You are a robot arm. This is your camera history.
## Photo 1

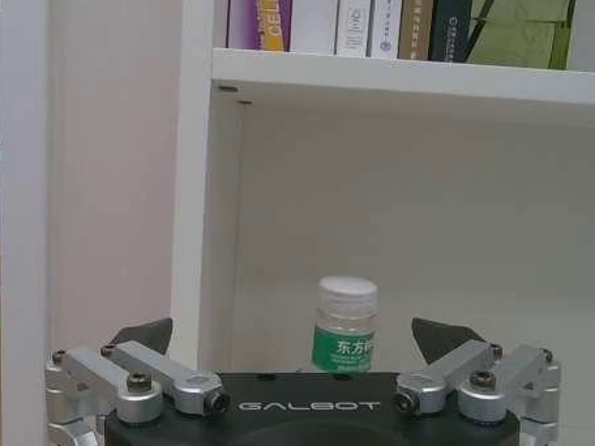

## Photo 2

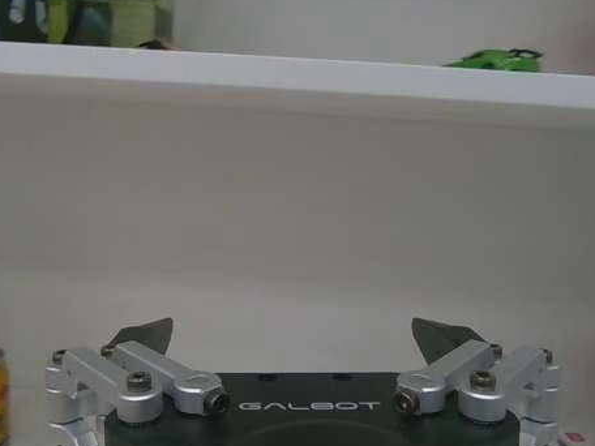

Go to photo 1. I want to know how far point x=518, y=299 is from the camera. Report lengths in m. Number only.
0.567
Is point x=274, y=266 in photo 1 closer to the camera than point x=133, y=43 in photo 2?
Nope.
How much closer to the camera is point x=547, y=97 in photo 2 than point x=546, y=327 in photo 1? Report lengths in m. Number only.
0.279
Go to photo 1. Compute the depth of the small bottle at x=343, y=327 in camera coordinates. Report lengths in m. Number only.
0.333
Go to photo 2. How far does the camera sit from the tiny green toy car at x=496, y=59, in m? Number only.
0.350
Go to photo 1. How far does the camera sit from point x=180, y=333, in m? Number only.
0.310
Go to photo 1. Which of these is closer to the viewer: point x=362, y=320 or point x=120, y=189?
point x=362, y=320
